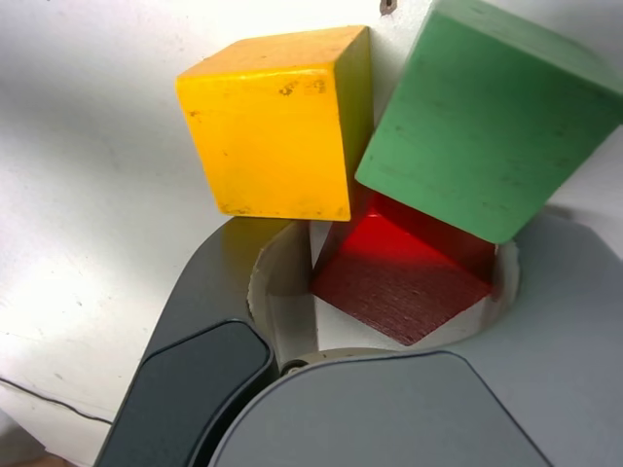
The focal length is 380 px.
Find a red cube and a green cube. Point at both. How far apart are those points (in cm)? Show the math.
Red cube: pixel (405, 271), depth ≈ 10.4 cm
Green cube: pixel (500, 106), depth ≈ 6.7 cm
Difference in the image plane ≈ 3.4 cm
Depth difference = 10.4 − 6.7 = 3.7 cm
Straight-line distance = √(difference in the image plane² + depth difference²) = √(3.4² + 3.7²) = 5.0 cm
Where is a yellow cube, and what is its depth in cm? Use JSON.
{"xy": [277, 106], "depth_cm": 8.1}
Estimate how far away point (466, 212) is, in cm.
8.3
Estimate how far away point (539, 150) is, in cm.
7.0
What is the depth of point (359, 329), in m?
0.190
